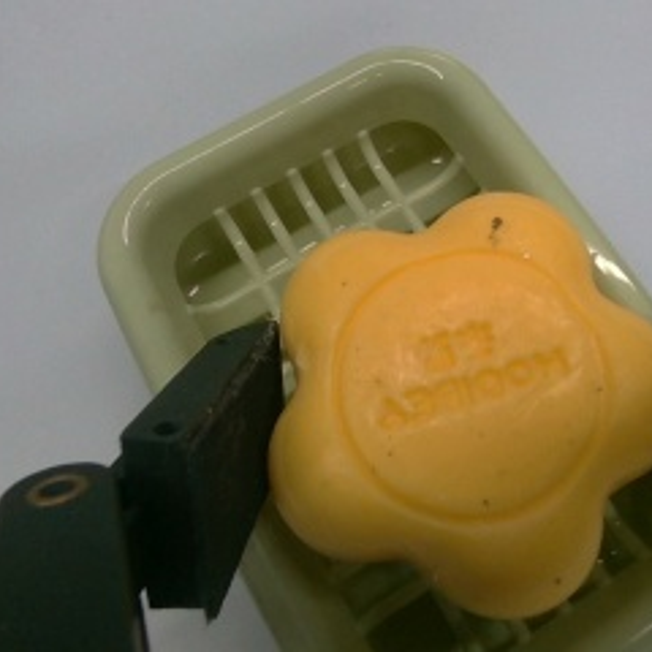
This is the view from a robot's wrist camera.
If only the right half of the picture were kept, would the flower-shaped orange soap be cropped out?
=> no
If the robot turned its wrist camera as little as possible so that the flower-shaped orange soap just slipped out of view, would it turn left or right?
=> left
